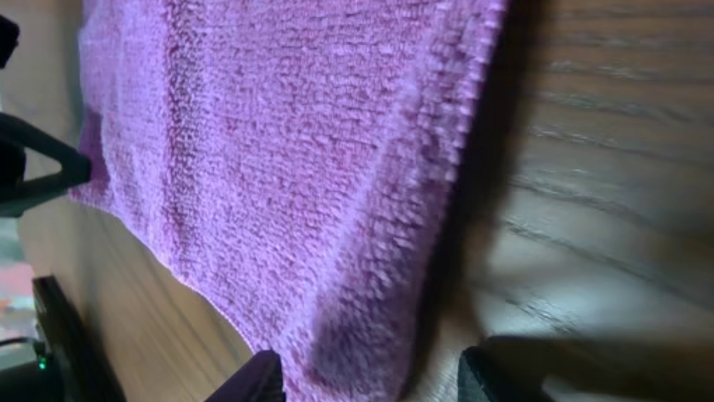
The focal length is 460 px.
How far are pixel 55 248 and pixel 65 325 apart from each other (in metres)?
0.109

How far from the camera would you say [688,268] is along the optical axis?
0.204 feet

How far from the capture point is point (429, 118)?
3.24 inches

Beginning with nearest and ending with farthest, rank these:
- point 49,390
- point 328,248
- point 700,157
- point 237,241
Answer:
point 700,157 < point 328,248 < point 237,241 < point 49,390

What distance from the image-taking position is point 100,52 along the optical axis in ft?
0.854

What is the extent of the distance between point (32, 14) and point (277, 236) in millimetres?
434

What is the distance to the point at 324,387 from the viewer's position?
101 millimetres

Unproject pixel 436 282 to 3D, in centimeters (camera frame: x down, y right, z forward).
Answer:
(1.8, 1.7, 9.7)

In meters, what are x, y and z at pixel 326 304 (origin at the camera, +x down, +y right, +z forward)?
(0.023, -0.007, 0.100)

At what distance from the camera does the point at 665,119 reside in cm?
6.3

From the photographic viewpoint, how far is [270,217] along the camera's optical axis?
14.2 cm

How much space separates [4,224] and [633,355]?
52.16 inches

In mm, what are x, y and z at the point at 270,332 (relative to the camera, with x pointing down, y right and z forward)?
(42, -27, 145)

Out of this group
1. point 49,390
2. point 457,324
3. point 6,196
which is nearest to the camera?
point 457,324

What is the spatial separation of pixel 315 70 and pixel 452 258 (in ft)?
0.201

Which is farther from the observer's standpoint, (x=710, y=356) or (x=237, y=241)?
(x=237, y=241)

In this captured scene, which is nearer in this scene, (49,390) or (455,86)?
(455,86)

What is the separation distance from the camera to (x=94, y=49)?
0.267 metres

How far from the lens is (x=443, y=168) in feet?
0.271

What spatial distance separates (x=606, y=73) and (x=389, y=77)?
0.148ft

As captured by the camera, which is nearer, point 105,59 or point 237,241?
point 237,241

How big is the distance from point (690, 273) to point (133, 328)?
1.020ft

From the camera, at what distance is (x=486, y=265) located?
0.286ft
